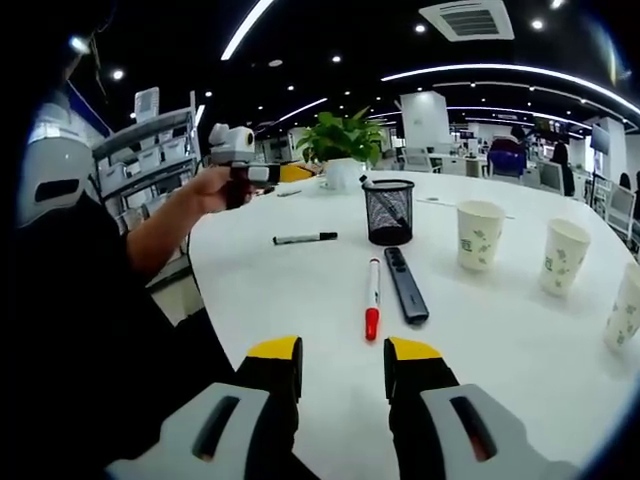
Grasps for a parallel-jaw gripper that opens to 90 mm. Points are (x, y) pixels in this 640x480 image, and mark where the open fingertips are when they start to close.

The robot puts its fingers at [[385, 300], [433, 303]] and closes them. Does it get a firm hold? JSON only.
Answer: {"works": true}

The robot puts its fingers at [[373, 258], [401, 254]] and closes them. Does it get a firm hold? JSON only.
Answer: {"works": false, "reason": "off_balance"}

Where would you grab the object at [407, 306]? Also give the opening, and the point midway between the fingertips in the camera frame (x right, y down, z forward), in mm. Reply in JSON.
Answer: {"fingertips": [[386, 290], [421, 282]], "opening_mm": 47, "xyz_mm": [81, 51, 240]}

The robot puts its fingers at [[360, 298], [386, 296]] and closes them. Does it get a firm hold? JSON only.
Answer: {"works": true}

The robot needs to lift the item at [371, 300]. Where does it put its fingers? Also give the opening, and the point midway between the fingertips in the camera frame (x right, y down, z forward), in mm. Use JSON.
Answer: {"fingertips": [[358, 297], [389, 296]], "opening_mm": 35, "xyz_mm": [43, 61, 232]}

